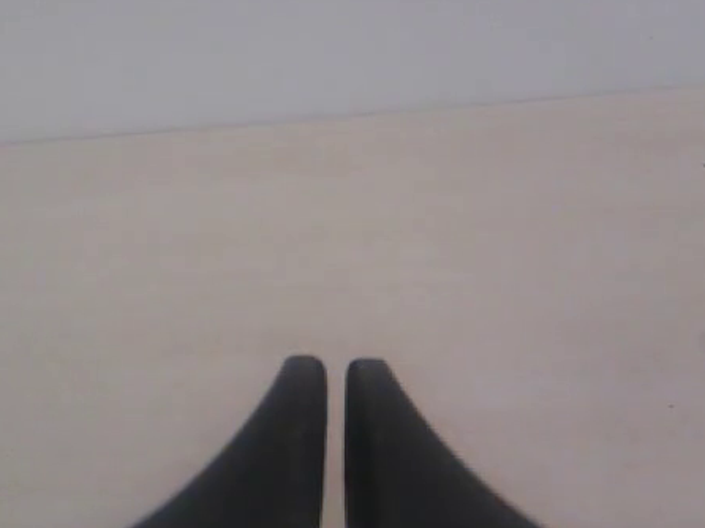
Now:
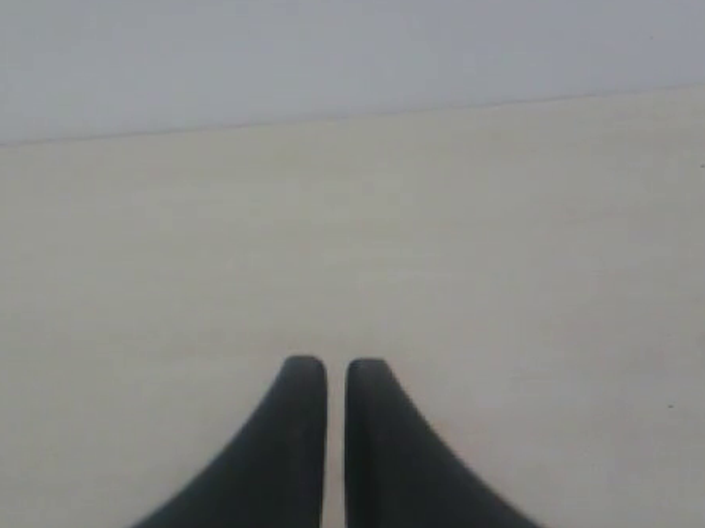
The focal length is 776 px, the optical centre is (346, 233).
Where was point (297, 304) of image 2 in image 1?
[297, 304]
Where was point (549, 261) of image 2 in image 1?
[549, 262]
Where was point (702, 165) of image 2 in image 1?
[702, 165]
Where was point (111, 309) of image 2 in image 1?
[111, 308]
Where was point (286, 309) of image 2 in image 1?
[286, 309]
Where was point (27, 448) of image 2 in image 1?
[27, 448]
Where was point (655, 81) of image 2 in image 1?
[655, 81]
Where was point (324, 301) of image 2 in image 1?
[324, 301]
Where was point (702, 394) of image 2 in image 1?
[701, 395]
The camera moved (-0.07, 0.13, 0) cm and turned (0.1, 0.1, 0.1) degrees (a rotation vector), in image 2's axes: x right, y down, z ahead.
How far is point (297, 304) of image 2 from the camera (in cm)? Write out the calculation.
In image 1: (297, 304)
Lens distortion: small
Corrected for the turn = (297, 304) rotated by (-0.1, -0.1, -0.1) degrees = (296, 305)
Parallax in x = 296 - 297 = -1 px, too small to triangulate
Depth ≈ 45.2 cm
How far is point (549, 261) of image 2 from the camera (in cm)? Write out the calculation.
In image 1: (549, 262)
Lens distortion: small
Corrected for the turn = (549, 262) rotated by (-0.1, -0.1, -0.1) degrees = (548, 263)
Parallax in y = 263 - 261 = 2 px, too small to triangulate
Depth ≈ 46.4 cm
